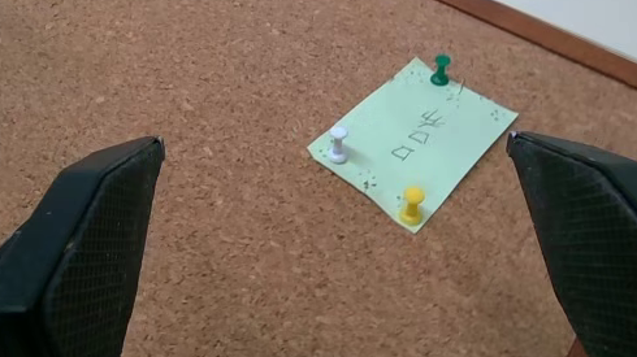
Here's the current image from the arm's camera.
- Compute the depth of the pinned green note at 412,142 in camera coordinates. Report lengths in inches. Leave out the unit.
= 7.6
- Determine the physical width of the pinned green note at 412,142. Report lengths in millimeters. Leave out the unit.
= 50
